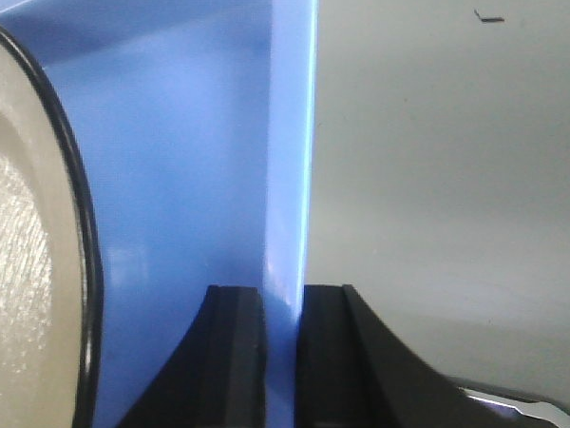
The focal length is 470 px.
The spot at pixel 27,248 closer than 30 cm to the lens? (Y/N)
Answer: Y
